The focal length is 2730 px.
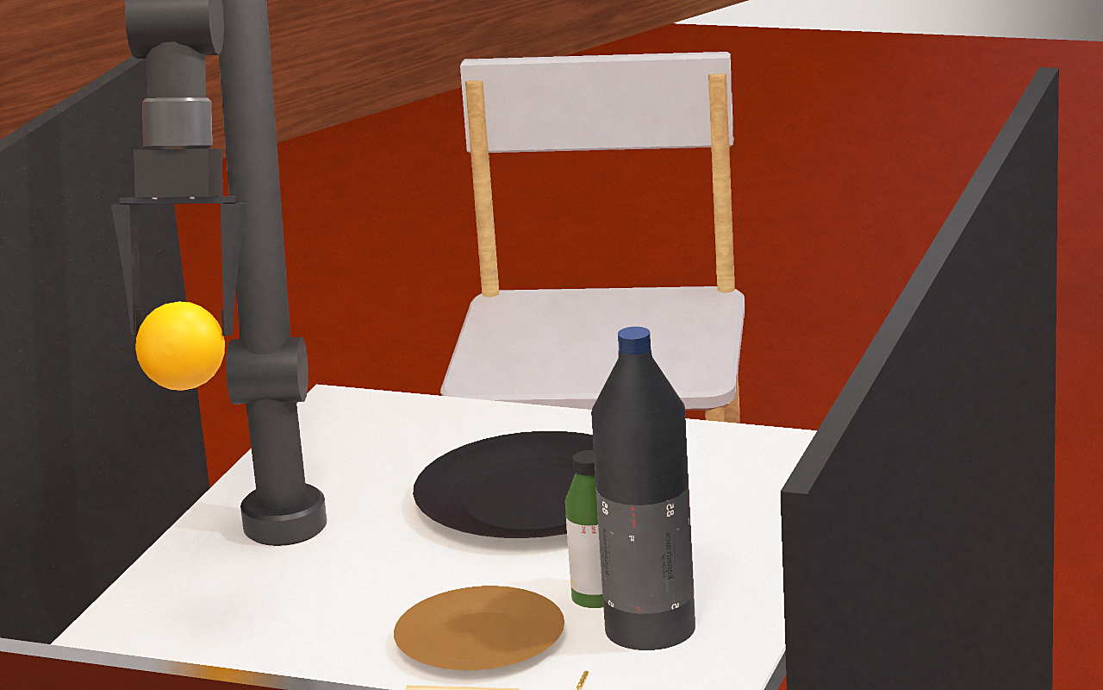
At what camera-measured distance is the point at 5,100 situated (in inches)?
240.50

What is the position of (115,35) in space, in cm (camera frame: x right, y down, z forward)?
(-99.7, -70.7, 624.3)

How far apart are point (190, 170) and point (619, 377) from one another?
1.455 feet

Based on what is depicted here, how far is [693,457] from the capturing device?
2.986 meters

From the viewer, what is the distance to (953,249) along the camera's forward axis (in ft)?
7.711

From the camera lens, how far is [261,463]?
9.309ft

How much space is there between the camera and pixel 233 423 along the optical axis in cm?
511.3

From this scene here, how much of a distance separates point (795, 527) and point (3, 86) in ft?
14.553

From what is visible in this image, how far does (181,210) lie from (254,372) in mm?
3479

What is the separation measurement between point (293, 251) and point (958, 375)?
3.635 m

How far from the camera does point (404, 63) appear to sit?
22.265ft

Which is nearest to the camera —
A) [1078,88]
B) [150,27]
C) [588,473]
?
[150,27]

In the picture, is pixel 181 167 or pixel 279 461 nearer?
pixel 181 167

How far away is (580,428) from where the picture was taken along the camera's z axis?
307.4cm

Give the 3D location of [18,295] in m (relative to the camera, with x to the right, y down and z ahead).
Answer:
(-0.567, -0.053, 2.901)

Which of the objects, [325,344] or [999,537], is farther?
[325,344]

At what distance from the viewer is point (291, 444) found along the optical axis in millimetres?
2833
